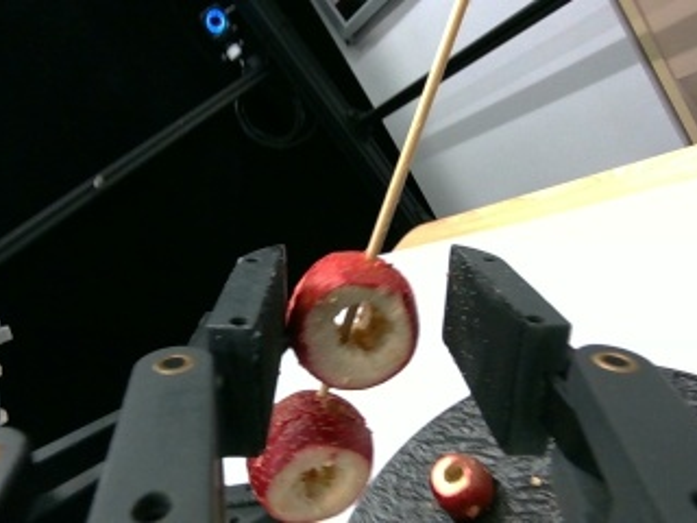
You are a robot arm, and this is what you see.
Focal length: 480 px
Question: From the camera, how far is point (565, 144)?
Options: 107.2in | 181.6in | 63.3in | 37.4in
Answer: 63.3in

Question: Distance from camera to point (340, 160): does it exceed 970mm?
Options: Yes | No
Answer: Yes

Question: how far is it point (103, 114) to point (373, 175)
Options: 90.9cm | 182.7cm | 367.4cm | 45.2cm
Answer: 90.9cm

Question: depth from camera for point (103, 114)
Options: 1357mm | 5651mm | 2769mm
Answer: 1357mm

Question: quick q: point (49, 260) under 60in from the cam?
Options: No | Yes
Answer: Yes

